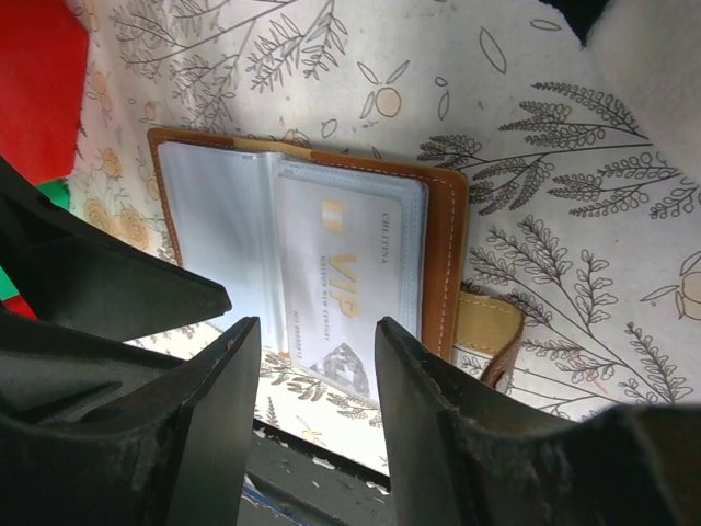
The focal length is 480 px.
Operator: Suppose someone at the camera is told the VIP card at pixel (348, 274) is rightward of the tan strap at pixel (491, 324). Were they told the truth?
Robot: no
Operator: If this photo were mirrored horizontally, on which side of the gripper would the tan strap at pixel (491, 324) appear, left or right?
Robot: left
